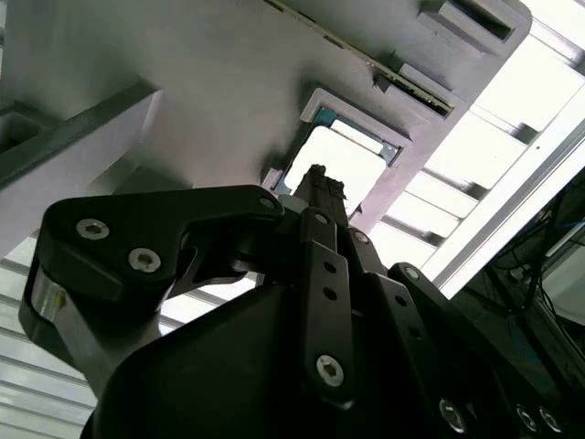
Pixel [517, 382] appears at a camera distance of 0.087 meters.
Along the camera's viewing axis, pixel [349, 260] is 0.115 meters out.
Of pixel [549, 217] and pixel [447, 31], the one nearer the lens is pixel [447, 31].
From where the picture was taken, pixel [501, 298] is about 1.002 meters away.
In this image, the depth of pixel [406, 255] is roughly 0.243 meters.
